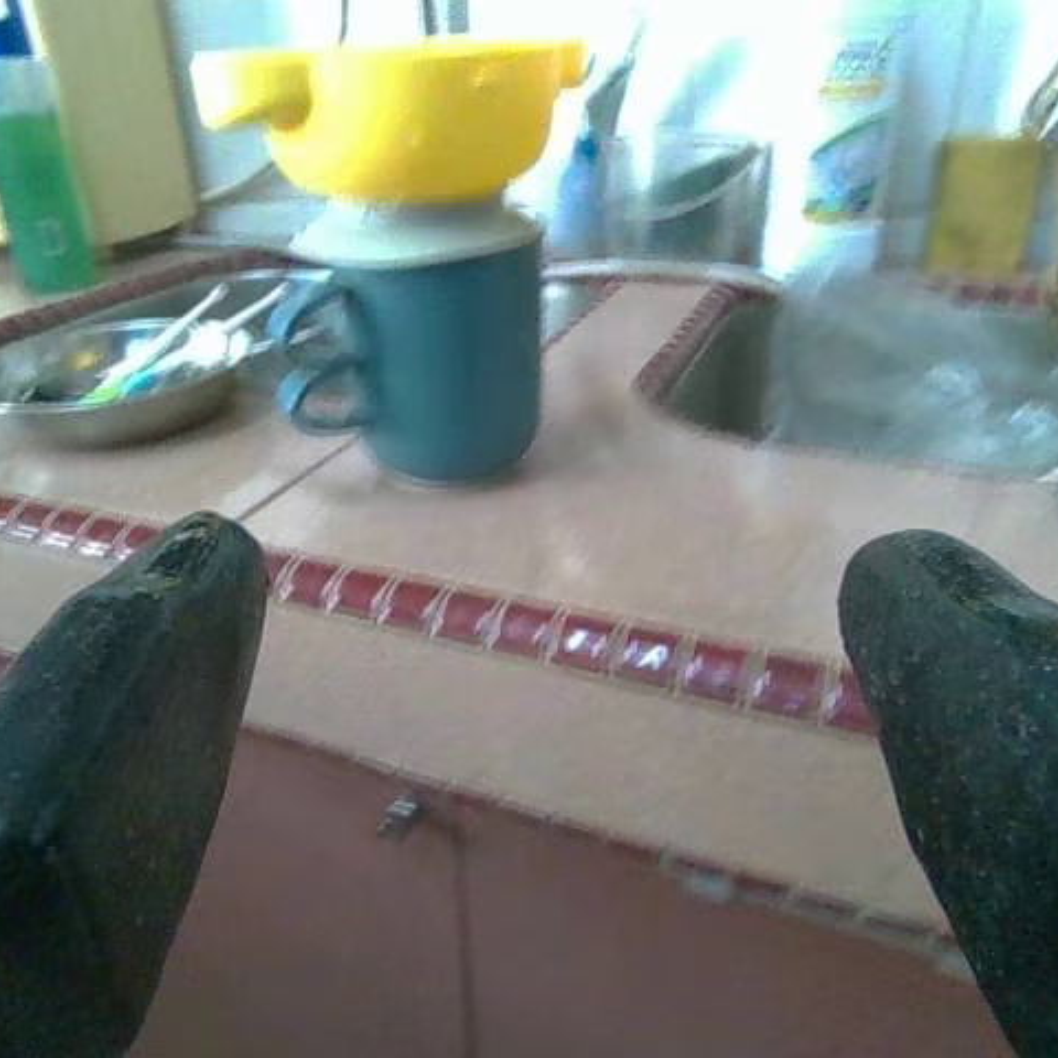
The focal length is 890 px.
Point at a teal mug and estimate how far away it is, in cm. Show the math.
Pixel: (435, 375)
Opposite edges: (279, 390), (539, 355)
Span in the image = √((539 - 279)² + (390 - 355)²) = 262 px
Real span ≈ 10.0 cm
Depth = focal length × real span / span in the image = 890 × 10.0 / 262 = 34.0 cm
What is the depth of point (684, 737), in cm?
26.0
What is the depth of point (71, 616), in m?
0.073
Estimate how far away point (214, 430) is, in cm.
43.7
